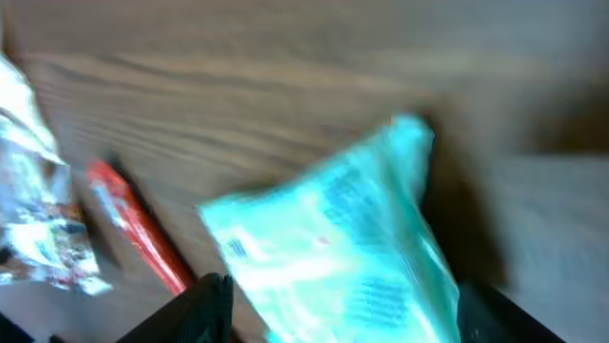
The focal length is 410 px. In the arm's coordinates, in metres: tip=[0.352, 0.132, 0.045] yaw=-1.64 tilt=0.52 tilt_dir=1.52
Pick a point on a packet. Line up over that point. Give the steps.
Packet: at (328, 245)
Where the gripper would land: (410, 216)
Gap right in the picture ≈ -0.028 m
Gap up in the picture ≈ -0.019 m
Picture right, in the arm's axes = (cos(yaw), sin(yaw)) = (cos(-1.64), sin(-1.64)) = (-0.069, -0.998)
Picture up, in the arm's axes = (-sin(yaw), cos(yaw)) = (0.998, -0.069)
Move = gap right · picture right + gap up · picture up = -0.028 · (-0.069, -0.998) + (-0.019) · (0.998, -0.069) = (-0.017, 0.029) m
Target = tip + move = (0.352, 0.132) + (-0.017, 0.029) = (0.335, 0.161) m
Length of the move = √((-0.017)² + 0.029²) = 0.034 m
Already lined up (within 0.02 m)? 0.034 ≥ 0.02, so no
